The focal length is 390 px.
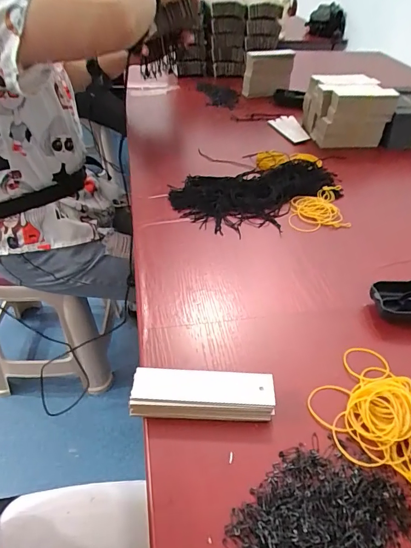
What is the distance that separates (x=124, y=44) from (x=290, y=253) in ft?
1.32

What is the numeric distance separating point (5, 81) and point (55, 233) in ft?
1.11

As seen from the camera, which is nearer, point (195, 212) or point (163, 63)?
point (195, 212)

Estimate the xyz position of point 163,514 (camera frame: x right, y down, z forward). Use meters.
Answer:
(-0.032, 0.184, 0.295)

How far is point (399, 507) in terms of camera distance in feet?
1.00

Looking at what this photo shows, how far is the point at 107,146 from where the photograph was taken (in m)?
2.07

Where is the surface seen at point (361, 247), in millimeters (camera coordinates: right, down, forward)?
(227, -39, 564)

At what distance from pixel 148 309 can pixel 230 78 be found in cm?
90.7

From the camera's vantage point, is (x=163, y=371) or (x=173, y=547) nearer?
(x=173, y=547)

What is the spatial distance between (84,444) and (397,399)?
98.9 centimetres

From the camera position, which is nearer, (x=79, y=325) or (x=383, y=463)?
(x=383, y=463)

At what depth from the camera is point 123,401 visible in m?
1.21

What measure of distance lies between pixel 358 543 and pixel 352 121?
0.71 meters

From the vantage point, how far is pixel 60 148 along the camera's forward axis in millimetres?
817

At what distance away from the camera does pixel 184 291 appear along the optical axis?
0.47 m

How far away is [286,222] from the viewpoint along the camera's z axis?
59.7 cm

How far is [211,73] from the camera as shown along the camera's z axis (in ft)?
3.96

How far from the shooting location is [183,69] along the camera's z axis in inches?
48.06

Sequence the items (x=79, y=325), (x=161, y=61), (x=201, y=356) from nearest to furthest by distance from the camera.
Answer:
1. (x=201, y=356)
2. (x=161, y=61)
3. (x=79, y=325)

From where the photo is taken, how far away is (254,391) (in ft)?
1.15

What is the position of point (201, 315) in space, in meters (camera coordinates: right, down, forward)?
(-0.005, 0.048, 0.445)

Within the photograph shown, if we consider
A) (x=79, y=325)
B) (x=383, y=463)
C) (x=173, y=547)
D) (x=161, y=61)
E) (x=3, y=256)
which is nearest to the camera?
(x=173, y=547)

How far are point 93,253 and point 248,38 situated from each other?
730 millimetres
